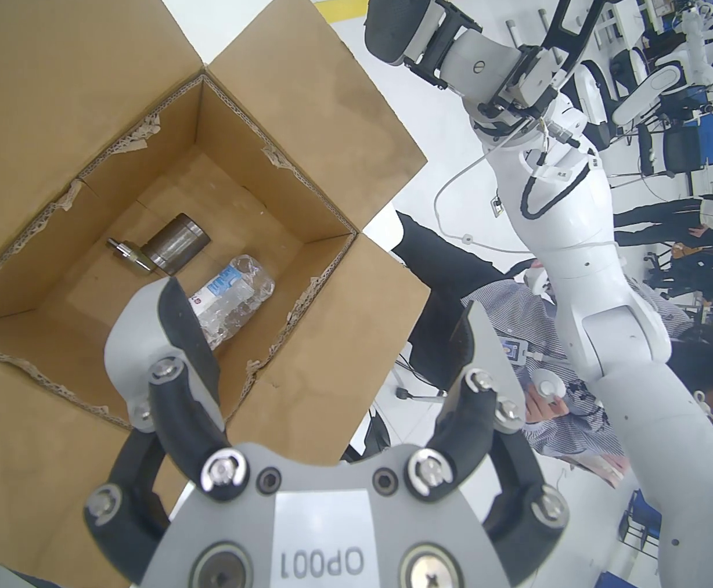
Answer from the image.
Comparing pixel (x=313, y=288) with pixel (x=197, y=166), the object at greater depth is pixel (x=197, y=166).
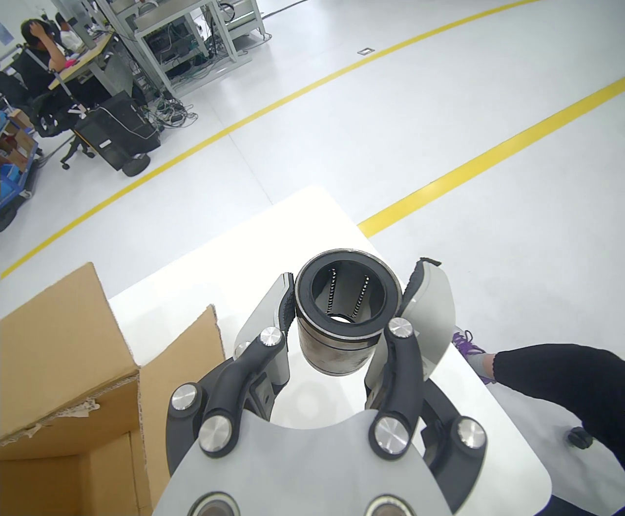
Comparing pixel (x=65, y=170) with pixel (x=503, y=401), the object at greater depth is pixel (x=65, y=170).
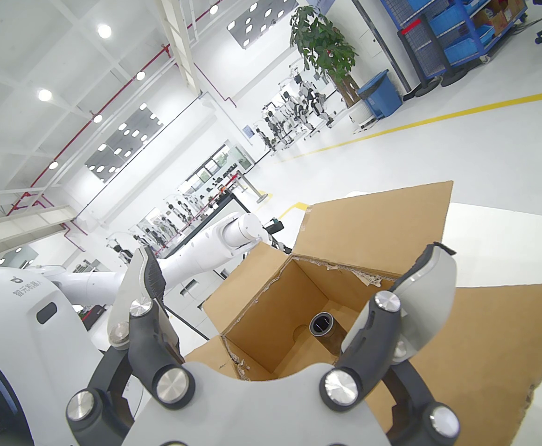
Comparing pixel (x=70, y=192) with pixel (x=48, y=58), the object at greater depth is pixel (x=70, y=192).
